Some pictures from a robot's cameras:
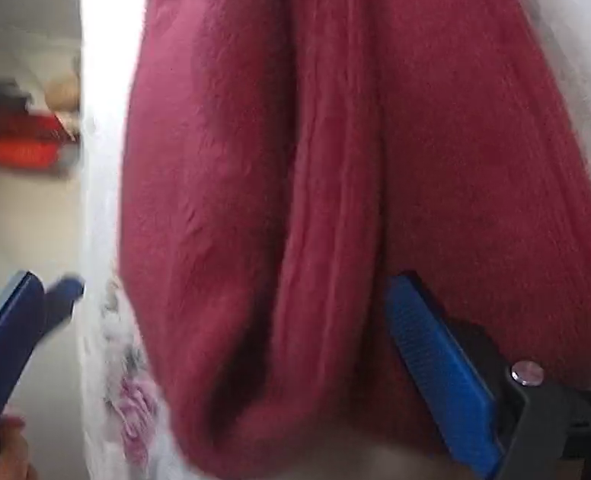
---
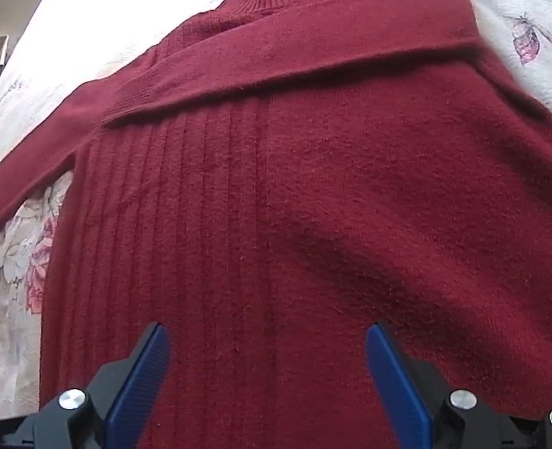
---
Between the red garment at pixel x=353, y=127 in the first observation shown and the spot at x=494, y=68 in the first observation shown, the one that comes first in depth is the spot at x=494, y=68 in the first observation shown.
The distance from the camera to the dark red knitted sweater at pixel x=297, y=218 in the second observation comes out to 253 mm.
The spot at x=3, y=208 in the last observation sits 400 mm from the camera.
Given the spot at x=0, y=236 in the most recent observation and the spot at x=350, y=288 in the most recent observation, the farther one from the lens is the spot at x=0, y=236 in the most recent observation.
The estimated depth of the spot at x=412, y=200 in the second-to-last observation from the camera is 115 mm.
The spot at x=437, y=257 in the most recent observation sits 212 mm from the camera.
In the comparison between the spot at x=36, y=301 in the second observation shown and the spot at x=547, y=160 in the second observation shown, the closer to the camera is the spot at x=547, y=160 in the second observation shown.
